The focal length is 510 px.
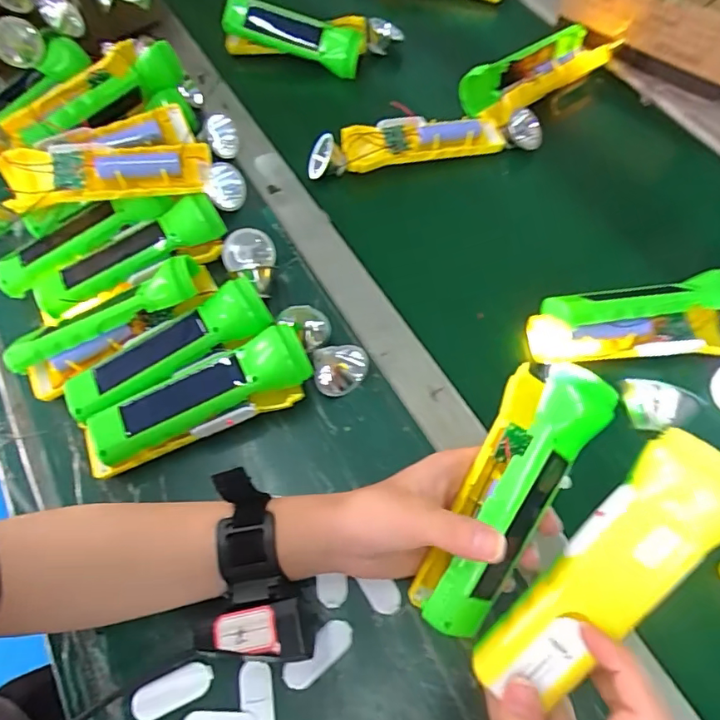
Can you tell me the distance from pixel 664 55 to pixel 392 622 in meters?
0.625

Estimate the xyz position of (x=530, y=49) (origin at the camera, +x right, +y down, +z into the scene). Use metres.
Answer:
(0.186, -0.340, 0.554)

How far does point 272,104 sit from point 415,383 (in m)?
0.431

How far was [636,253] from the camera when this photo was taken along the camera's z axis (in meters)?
0.651

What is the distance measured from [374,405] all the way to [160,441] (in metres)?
0.162

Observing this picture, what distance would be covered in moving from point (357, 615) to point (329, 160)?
1.325 ft

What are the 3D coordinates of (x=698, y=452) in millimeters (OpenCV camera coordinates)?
(161, 44, 241)

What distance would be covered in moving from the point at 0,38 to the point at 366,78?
370 mm

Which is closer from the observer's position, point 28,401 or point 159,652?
point 159,652

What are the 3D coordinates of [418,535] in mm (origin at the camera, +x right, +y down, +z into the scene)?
(32, 95, 272)

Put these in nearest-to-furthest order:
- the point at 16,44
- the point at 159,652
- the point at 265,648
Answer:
the point at 265,648
the point at 159,652
the point at 16,44

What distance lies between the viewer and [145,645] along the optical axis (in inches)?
13.31

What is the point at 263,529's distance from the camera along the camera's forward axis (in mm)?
306

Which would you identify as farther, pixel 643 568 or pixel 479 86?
pixel 479 86

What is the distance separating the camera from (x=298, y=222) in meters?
0.487

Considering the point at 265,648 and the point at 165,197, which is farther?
the point at 165,197

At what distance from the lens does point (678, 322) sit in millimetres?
410

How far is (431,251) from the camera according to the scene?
633 millimetres

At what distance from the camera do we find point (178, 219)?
42.8cm

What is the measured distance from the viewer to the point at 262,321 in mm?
395

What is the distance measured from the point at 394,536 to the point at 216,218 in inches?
11.77

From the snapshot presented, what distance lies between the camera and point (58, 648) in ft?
1.097

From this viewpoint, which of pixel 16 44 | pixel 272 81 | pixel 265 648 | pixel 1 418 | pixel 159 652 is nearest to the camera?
pixel 265 648
